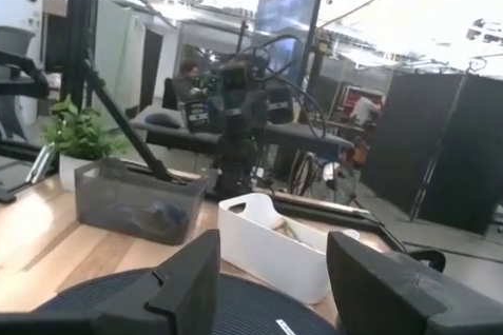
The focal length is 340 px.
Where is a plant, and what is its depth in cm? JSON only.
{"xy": [76, 134], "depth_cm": 59.9}
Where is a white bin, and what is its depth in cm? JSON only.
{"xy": [282, 260], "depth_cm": 46.4}
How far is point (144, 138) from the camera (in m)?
1.128
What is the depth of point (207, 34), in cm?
400.7
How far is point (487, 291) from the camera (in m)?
2.651
